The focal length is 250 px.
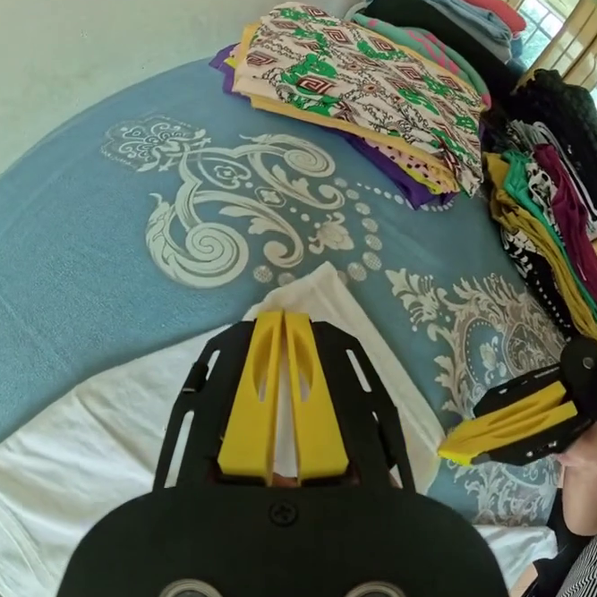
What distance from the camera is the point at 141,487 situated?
5.89 inches

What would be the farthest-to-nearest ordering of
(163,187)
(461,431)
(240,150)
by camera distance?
1. (240,150)
2. (163,187)
3. (461,431)

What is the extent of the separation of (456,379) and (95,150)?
60.4cm

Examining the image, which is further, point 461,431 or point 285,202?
point 285,202

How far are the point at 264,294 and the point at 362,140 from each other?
323mm

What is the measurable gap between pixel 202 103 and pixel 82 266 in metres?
0.358

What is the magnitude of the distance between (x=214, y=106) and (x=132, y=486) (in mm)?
552

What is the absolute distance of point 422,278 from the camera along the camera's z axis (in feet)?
1.073

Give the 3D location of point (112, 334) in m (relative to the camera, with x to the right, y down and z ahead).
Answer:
(-0.175, 0.030, 0.195)

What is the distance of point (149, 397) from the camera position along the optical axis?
0.602ft

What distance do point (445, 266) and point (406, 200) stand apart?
0.127 metres

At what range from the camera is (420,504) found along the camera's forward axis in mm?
44

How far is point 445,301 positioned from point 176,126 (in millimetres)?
481

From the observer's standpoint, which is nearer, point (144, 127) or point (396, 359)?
point (396, 359)

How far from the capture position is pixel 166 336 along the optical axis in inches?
8.32

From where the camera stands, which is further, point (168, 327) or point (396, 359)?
point (396, 359)

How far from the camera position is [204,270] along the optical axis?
247mm

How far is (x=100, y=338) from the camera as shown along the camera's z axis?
0.624ft

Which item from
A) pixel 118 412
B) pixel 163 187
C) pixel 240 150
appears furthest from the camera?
pixel 240 150

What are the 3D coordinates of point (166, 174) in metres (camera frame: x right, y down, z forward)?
(-0.166, -0.164, 0.280)

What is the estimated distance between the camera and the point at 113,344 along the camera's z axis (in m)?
0.193

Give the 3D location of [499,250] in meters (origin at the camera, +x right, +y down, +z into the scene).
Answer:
(0.425, -0.112, 0.435)

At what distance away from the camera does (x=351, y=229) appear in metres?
0.323
